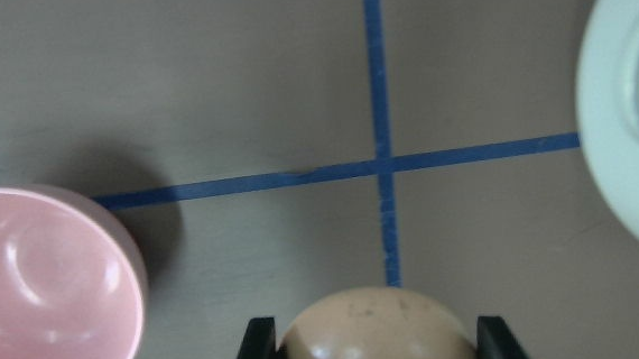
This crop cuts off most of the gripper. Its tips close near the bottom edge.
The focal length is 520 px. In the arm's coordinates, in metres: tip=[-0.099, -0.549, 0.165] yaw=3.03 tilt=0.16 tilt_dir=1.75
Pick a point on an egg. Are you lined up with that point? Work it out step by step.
Egg: pixel (372, 357)
Going straight down, the gripper lands at: (375, 343)
Gap right in the picture ≈ -0.003 m
Gap up in the picture ≈ 0.007 m (measured in the arm's xy plane; from this camera angle, the point appears below the landing spot)
Picture right, in the arm's axes = (cos(yaw), sin(yaw)) = (cos(3.03), sin(3.03)) = (-0.994, 0.111)
Picture up, in the arm's axes = (-sin(yaw), cos(yaw)) = (-0.111, -0.994)
Move = gap right × picture right + gap up × picture up = -0.003 × (-0.994, 0.111) + 0.007 × (-0.111, -0.994) = (0.002, -0.007) m
Target = tip + move = (-0.099, -0.549) + (0.002, -0.007) = (-0.097, -0.556) m
Length of the move = √(0.002² + (-0.007)²) = 0.007 m
Lined up (within 0.02 m)? 0.007 < 0.02, so yes
